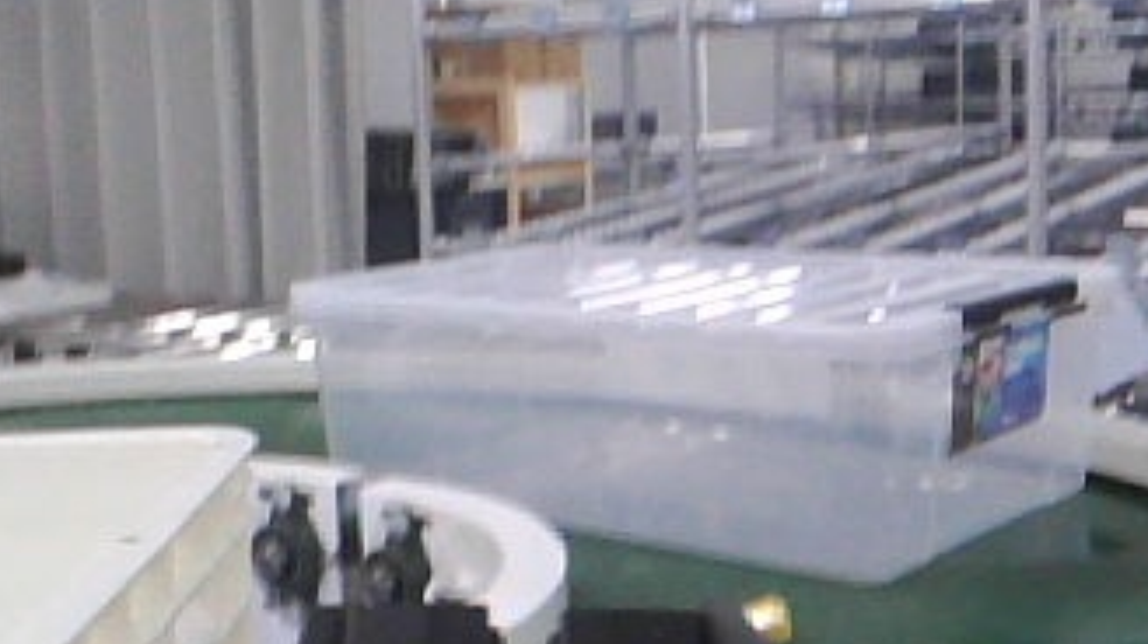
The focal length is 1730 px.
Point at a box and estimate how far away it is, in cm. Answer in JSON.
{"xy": [824, 414], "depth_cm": 115.3}
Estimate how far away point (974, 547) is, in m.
1.17
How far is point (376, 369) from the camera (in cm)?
145.1
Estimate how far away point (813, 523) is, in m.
1.17
